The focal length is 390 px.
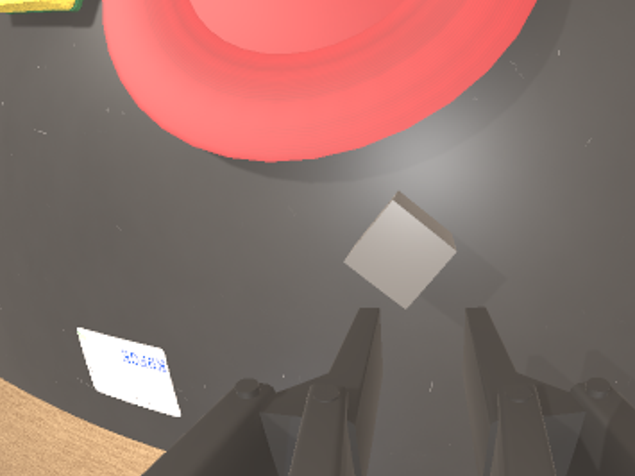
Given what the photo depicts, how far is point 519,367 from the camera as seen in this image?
0.175 m

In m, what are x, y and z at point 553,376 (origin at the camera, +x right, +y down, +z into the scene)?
(0.121, 0.076, 0.172)

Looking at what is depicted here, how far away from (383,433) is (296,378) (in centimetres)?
6.0

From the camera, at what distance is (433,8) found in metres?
0.141

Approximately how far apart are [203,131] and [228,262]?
68 millimetres

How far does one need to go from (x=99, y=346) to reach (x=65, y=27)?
0.703 feet

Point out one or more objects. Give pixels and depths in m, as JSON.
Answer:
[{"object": "plate", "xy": [313, 17], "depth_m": 0.159}, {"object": "block", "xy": [401, 251], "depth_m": 0.146}, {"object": "card", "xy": [129, 371], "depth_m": 0.247}]

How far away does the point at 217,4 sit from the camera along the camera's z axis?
170 mm

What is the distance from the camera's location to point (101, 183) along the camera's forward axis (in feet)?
0.712

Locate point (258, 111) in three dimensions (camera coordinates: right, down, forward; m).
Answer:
(-0.028, -0.054, 0.167)

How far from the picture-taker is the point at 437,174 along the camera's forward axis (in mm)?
165

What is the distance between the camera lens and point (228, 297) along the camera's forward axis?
20.9cm

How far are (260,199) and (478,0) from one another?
133 millimetres

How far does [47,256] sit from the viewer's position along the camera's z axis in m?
0.248

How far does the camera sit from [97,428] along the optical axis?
63.22 inches
